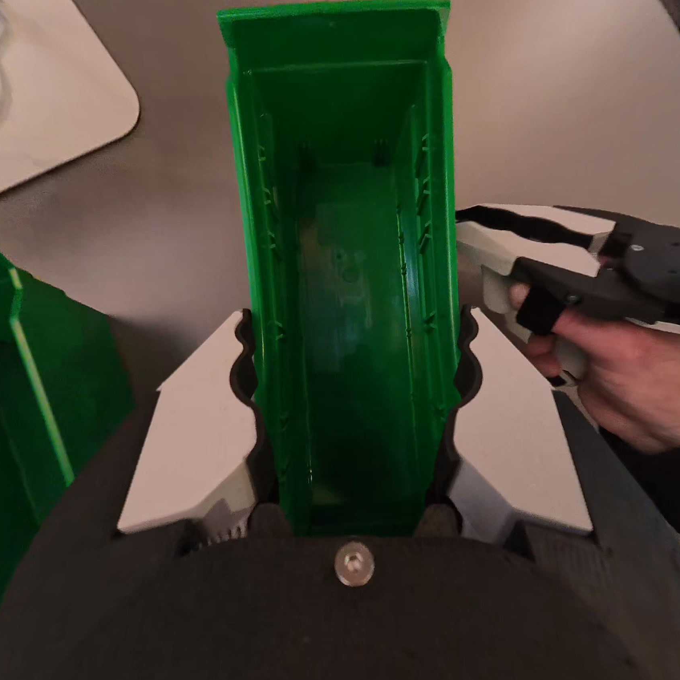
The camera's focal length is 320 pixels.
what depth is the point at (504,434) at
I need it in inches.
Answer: 2.9 inches.
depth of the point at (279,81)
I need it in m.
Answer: Somewhere near 0.175 meters.
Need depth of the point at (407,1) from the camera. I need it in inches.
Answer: Looks like 5.6 inches.
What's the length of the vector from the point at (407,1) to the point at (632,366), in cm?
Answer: Close to 21.8 centimeters.
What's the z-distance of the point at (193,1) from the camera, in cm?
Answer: Roughly 27.6 centimeters.
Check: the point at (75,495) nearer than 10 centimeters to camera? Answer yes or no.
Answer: Yes
